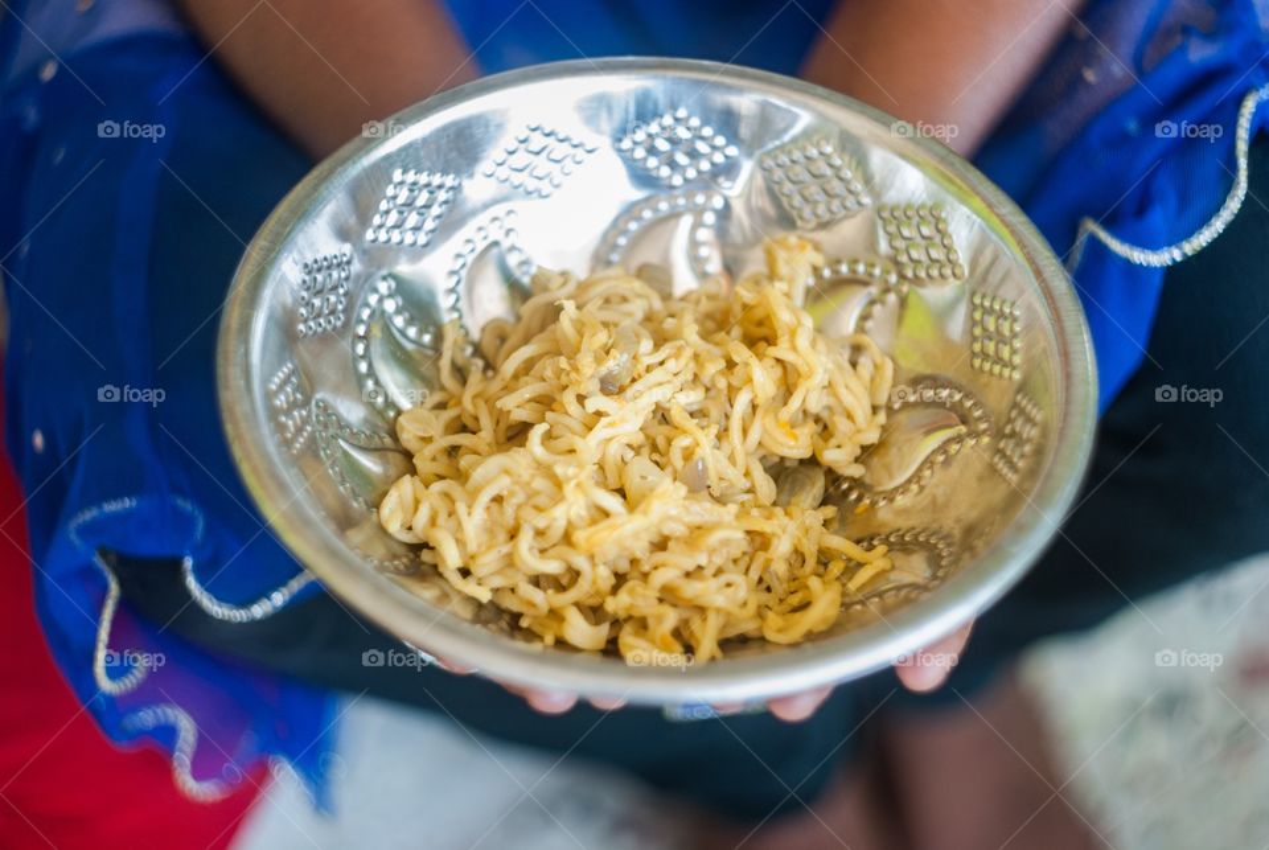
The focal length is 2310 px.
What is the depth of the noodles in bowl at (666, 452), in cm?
48.8
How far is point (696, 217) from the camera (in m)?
0.501
